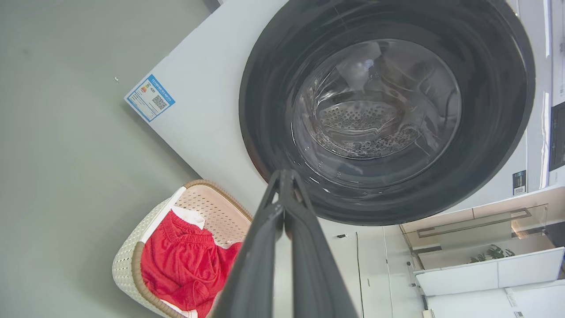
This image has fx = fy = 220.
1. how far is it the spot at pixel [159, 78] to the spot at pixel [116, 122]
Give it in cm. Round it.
15
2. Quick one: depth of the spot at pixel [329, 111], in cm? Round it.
44
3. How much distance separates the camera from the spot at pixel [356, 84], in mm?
396
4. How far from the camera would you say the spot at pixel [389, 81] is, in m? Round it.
0.38
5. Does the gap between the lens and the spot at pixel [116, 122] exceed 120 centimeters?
no
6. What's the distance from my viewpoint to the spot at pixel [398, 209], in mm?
482
